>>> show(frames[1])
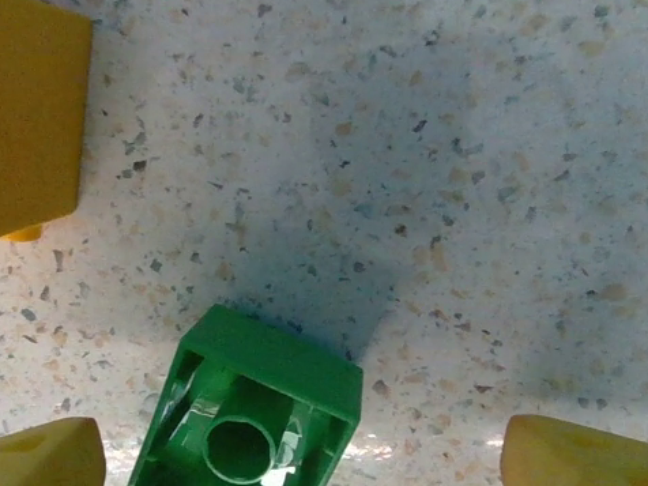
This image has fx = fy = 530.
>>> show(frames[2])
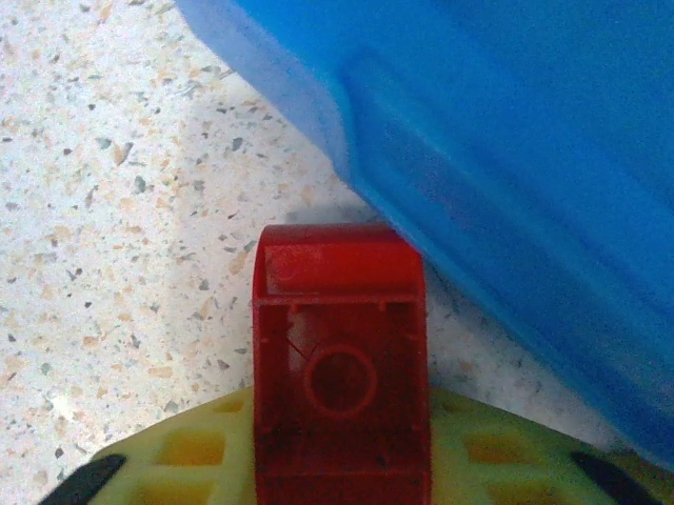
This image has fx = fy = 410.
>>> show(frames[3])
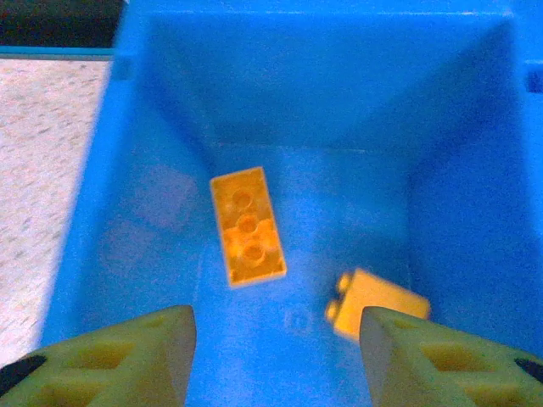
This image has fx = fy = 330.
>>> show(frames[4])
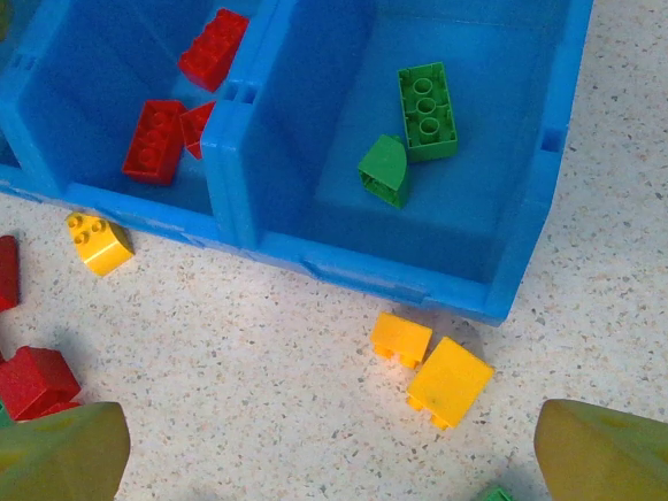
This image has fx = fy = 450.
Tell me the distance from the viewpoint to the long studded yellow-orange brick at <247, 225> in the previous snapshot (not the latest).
Around 18.7 cm.
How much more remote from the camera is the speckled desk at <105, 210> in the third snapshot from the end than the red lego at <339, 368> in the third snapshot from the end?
Something like 2.2 cm.
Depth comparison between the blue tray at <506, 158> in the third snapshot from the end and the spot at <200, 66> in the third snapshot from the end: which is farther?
The spot at <200, 66> in the third snapshot from the end is further.
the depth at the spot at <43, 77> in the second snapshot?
Roughly 10.4 cm.
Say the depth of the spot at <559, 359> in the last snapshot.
Depth: 26.2 cm.
